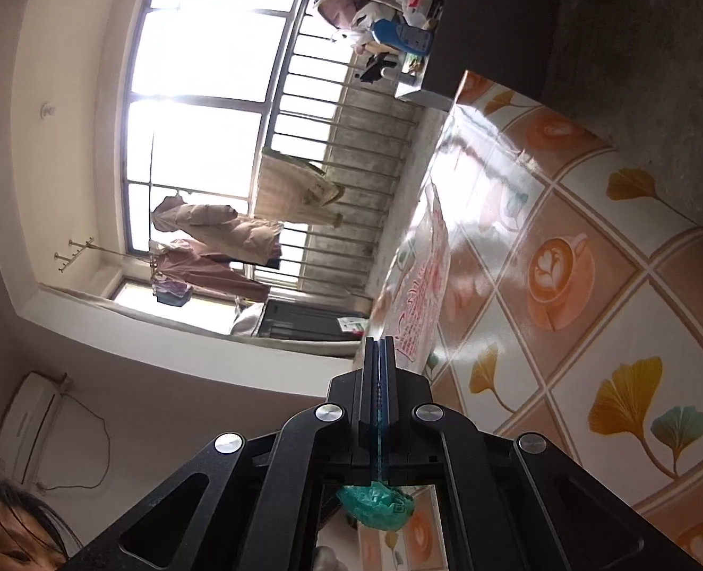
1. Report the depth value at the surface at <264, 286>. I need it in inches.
Close to 86.8 in.
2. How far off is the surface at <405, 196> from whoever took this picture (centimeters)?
The depth is 217.6 cm.
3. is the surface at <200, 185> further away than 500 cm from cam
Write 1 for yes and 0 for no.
0
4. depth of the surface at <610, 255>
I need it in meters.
Its depth is about 0.141 m.
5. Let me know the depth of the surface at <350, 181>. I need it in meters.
The camera is 2.411 m from the surface at <350, 181>.
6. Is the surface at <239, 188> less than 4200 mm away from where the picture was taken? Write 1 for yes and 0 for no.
1
